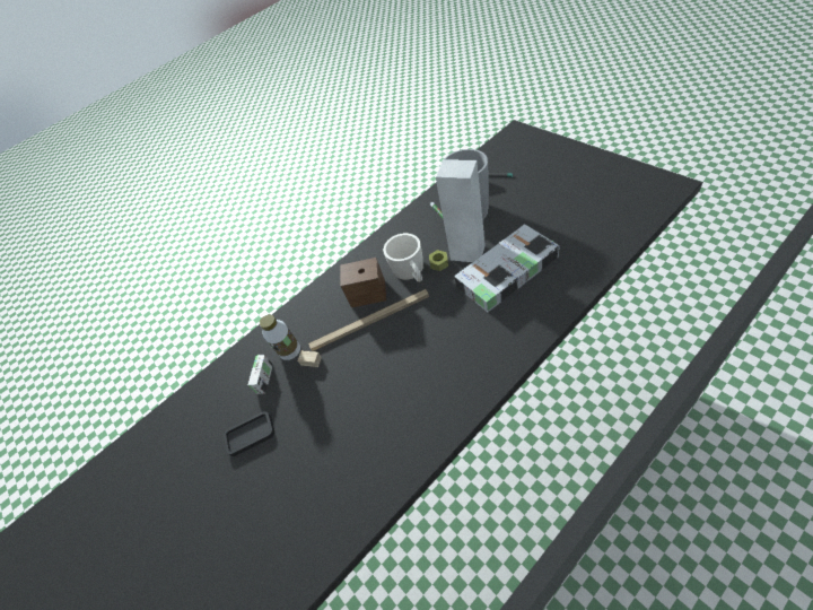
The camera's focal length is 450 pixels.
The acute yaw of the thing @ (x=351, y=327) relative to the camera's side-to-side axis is 23°.
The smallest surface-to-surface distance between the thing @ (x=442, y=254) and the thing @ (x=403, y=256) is 0.014 m.
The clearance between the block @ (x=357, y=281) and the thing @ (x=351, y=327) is 0.025 m.
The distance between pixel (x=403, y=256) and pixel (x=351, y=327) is 0.208 m.
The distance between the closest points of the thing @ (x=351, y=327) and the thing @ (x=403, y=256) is 0.019 m.
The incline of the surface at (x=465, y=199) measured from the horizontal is 90°.
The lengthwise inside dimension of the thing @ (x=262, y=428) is 0.079 m.
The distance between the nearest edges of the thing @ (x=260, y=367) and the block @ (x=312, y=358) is 0.063 m.
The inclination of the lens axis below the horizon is 51°.
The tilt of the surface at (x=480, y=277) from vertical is 90°.
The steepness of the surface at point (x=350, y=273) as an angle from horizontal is 0°.
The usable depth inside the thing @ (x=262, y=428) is 0.008 m.
